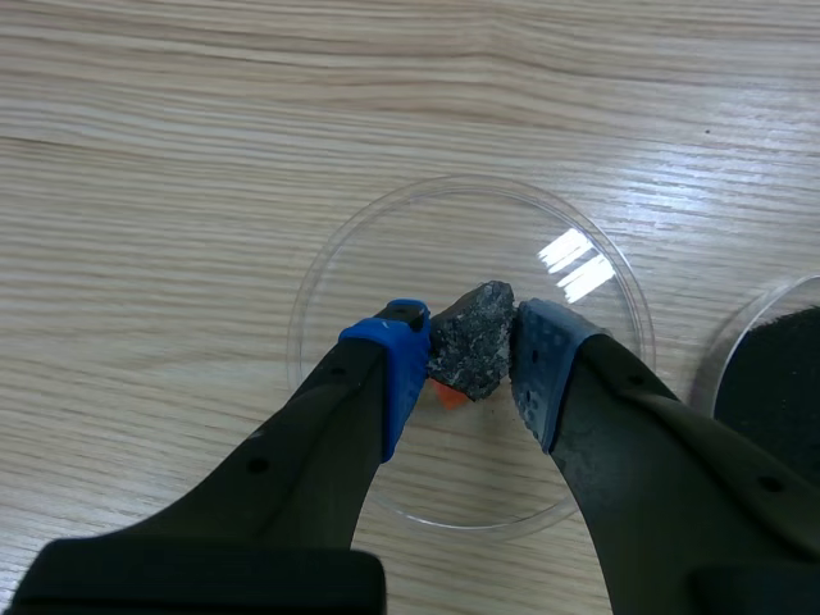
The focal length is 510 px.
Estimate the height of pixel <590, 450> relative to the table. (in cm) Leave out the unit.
2.9

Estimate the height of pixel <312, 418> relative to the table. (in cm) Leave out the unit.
5.4

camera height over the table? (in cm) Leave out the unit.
14.1

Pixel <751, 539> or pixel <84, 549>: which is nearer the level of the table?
pixel <751, 539>

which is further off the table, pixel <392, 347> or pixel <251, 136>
pixel <392, 347>

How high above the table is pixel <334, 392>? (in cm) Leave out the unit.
4.6

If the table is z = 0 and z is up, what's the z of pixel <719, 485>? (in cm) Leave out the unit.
6.3

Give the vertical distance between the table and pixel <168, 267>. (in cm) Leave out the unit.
0.0

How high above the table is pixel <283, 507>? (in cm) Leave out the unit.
7.1

